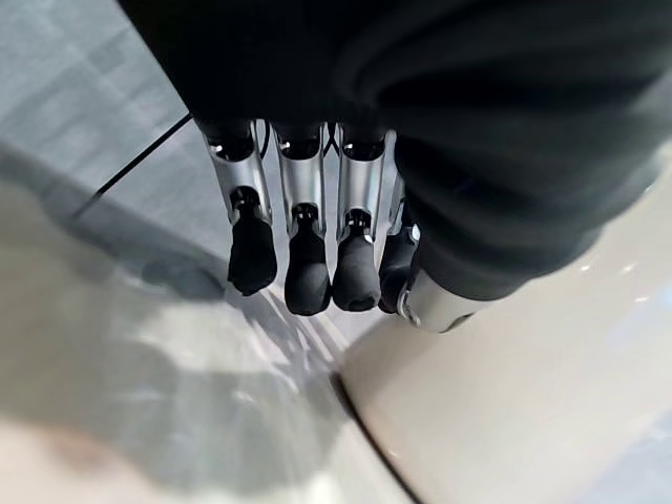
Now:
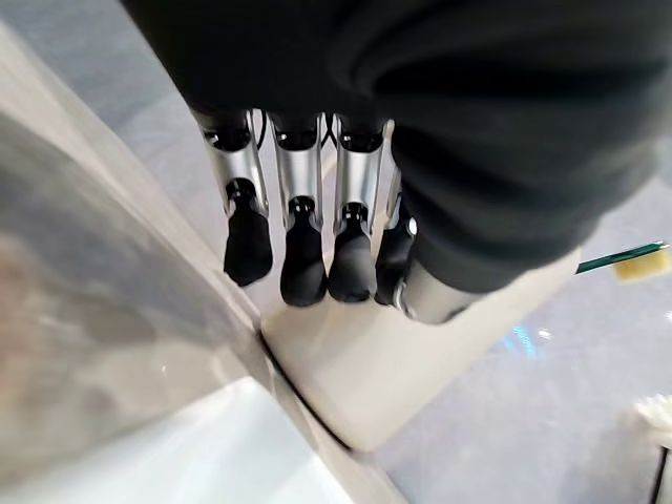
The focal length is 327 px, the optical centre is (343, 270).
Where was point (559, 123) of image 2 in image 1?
on the gripper
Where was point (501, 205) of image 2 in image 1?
on the gripper
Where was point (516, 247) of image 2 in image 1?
on the gripper
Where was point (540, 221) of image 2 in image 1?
on the gripper
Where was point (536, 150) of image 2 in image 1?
on the gripper
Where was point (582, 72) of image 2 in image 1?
on the gripper
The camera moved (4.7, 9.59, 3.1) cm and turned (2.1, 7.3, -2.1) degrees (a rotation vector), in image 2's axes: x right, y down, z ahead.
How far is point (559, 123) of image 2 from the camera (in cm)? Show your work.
Match in image 1: it moves with the camera, so can't triangulate
Depth ≈ 4.7 cm
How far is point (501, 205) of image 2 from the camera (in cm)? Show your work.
Match in image 1: it moves with the camera, so can't triangulate
Depth ≈ 6.1 cm
